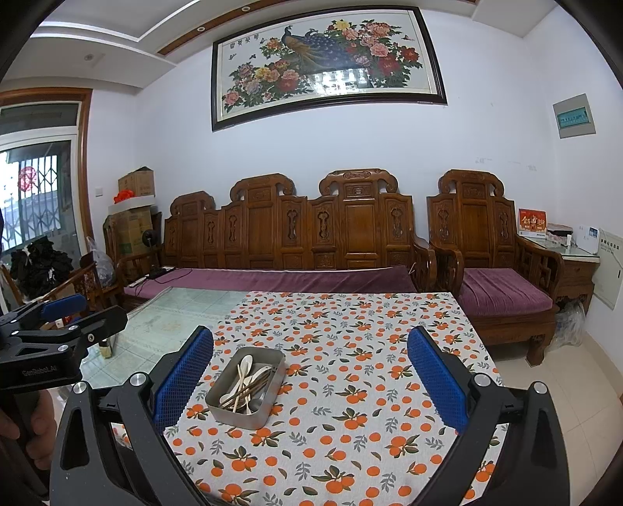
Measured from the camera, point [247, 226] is 5.7ft away.
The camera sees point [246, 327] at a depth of 2.5ft.
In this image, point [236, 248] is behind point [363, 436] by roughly 4.7ft.
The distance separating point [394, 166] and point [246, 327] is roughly 4.4ft.
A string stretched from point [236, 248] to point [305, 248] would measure 1.8ft.
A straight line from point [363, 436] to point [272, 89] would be 6.6ft long.
